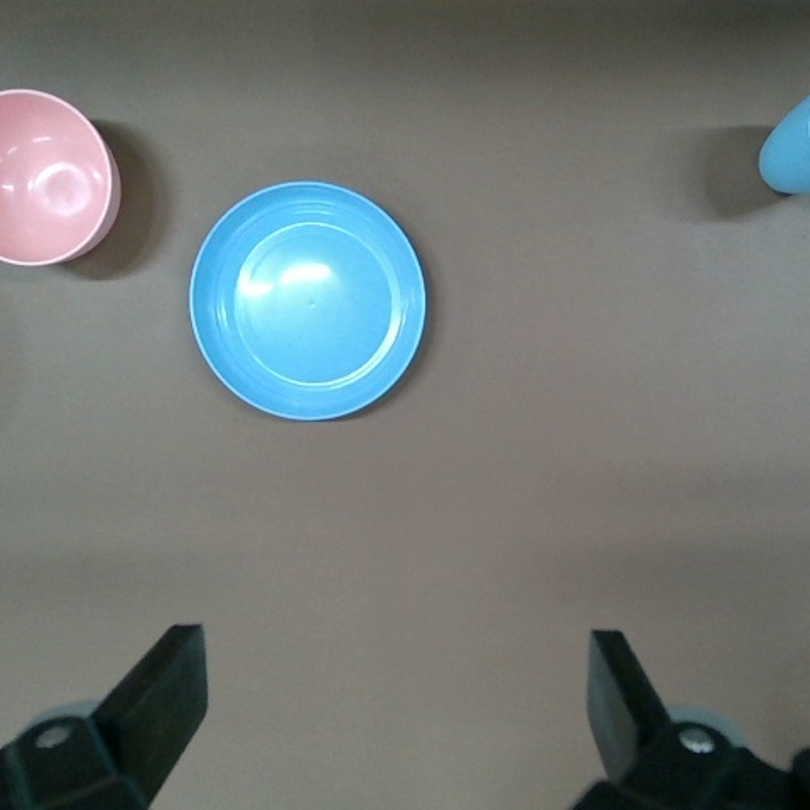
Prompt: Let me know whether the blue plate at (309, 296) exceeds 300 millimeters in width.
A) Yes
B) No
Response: B

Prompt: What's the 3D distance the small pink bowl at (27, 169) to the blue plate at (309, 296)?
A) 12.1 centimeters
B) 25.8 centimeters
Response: B

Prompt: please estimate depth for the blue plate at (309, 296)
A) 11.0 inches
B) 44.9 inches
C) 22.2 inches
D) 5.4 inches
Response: C

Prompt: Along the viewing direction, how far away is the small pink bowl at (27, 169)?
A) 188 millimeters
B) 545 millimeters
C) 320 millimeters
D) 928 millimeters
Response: B

